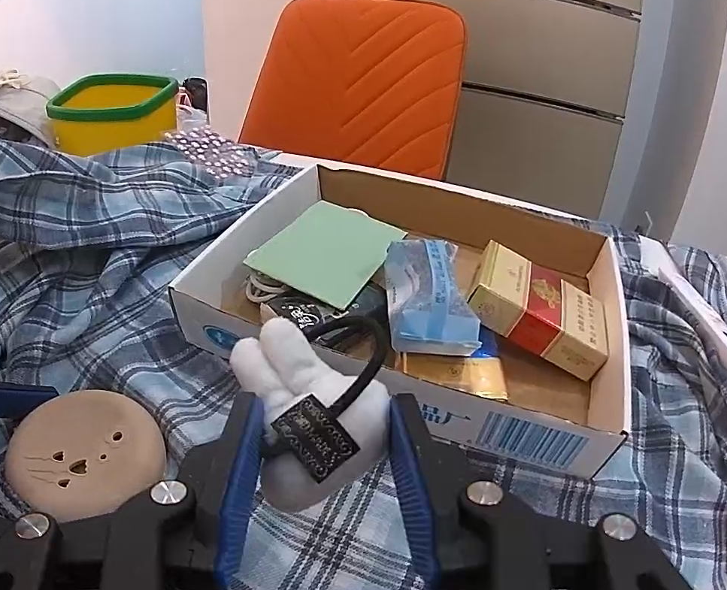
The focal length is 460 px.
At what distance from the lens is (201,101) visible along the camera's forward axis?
103.29 inches

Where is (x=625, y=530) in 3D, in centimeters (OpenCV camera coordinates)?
(4.6, 4.0, 6.2)

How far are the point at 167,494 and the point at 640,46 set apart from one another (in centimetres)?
168.7

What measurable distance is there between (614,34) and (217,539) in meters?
1.087

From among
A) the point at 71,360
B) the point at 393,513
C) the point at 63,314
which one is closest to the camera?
the point at 393,513

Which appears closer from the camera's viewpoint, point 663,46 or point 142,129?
point 142,129

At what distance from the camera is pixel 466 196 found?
13.25 inches

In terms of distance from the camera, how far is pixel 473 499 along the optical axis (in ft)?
0.239

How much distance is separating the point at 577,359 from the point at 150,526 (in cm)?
23.6

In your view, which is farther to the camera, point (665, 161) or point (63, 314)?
point (665, 161)

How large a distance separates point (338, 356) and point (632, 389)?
7.08 inches

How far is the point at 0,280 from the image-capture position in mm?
247

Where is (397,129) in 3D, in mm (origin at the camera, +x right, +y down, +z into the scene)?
(49, -226, 605)

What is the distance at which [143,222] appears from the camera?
0.307 metres

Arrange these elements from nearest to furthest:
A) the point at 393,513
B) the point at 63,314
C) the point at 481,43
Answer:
the point at 393,513 → the point at 63,314 → the point at 481,43

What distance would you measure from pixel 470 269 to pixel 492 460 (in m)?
0.157

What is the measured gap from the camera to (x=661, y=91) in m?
1.184

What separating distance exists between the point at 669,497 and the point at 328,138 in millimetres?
641

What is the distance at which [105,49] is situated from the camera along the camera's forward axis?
234.2 centimetres

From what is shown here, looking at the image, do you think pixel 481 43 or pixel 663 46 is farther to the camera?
pixel 663 46

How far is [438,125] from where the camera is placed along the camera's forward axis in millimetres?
566

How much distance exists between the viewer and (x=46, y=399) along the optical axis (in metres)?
0.190

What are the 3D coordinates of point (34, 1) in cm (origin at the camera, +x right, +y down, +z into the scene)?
(-178.4, -165.1, 168.0)
